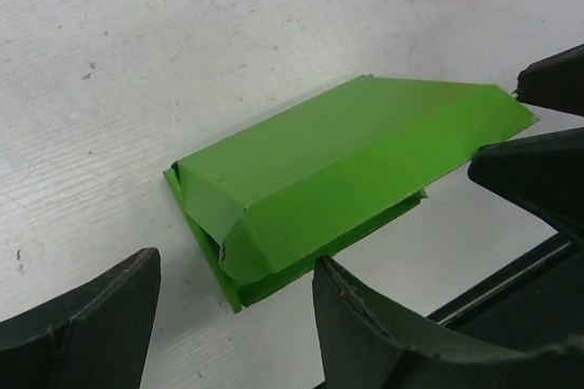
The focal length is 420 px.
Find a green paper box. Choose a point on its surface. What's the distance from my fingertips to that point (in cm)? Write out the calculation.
Where the fingertips would meet: at (234, 261), depth ≈ 14.9 cm
Green paper box: at (288, 191), depth ≈ 13.6 cm
Ahead = object depth - fingertip depth = 13.6 - 14.9 = -1.3 cm
Right of the fingertips ≈ 1.8 cm
Down from the fingertips ≈ -2.4 cm
Total distance = √(ahead² + right² + down²) = √((-1.3)² + 1.8² + (-2.4)²) = 3.3 cm
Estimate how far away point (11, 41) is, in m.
0.211
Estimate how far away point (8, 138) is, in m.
0.208
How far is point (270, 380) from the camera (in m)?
0.240
